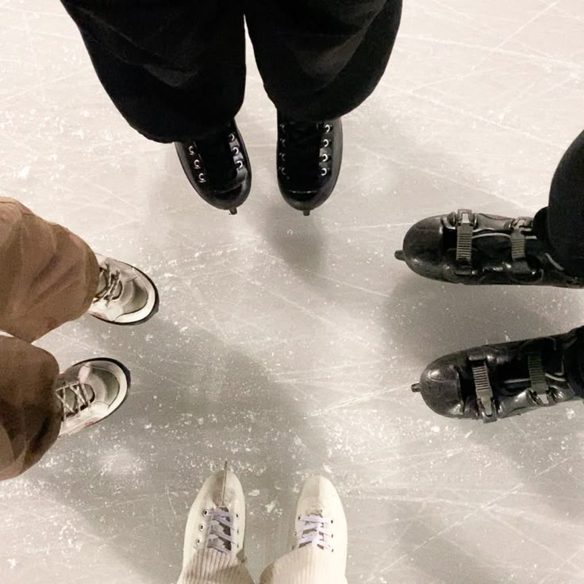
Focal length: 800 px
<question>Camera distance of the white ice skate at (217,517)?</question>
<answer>About 1.173 metres.</answer>
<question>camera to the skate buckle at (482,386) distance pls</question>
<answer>About 1.154 metres.</answer>
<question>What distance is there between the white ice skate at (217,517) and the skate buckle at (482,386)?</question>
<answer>About 0.433 metres.</answer>
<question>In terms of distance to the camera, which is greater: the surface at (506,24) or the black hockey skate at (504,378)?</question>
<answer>The surface at (506,24).</answer>
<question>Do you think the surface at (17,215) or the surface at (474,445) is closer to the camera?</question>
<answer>The surface at (17,215).</answer>
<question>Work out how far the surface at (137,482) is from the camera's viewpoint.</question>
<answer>About 1.235 metres.</answer>
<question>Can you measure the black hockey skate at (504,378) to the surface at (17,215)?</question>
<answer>About 0.702 metres.</answer>
